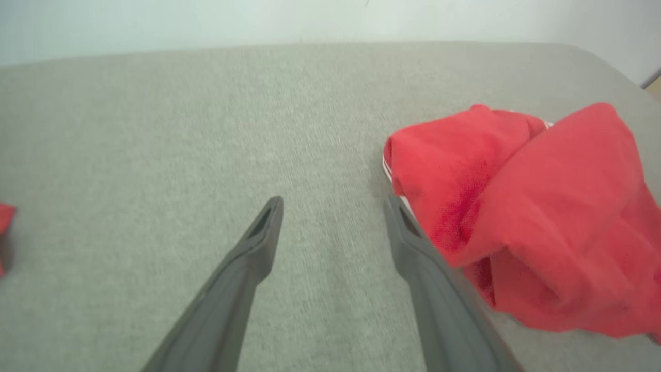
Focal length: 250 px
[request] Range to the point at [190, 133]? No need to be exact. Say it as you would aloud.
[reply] Two hundred nine millimetres.
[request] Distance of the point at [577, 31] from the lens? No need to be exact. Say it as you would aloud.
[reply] Five hundred eighty-nine millimetres.
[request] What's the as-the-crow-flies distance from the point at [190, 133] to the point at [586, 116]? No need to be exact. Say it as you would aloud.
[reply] Three hundred one millimetres.
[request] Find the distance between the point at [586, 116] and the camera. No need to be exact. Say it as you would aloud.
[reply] One hundred seventy millimetres.
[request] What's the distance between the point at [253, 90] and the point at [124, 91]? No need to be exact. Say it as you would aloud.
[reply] One hundred twenty millimetres.
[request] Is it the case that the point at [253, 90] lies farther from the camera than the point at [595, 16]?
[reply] No.
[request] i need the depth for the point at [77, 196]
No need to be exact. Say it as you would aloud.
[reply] One hundred seventy-two millimetres.
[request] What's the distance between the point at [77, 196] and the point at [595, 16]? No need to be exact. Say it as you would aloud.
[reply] One thousand seventeen millimetres.
